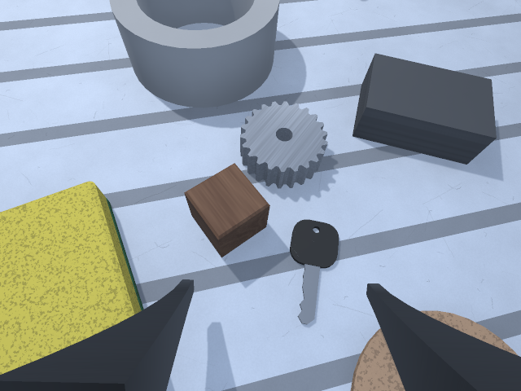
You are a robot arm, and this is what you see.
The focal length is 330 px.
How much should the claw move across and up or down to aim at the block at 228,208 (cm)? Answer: Left 2.5 centimetres, then up 3.1 centimetres.
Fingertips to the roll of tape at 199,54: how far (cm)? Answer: 13.7 centimetres.
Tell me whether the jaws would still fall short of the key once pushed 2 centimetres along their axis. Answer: Yep.
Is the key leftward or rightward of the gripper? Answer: Right.
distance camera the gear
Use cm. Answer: 19.0 centimetres.
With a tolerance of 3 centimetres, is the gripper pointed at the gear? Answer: Nope.
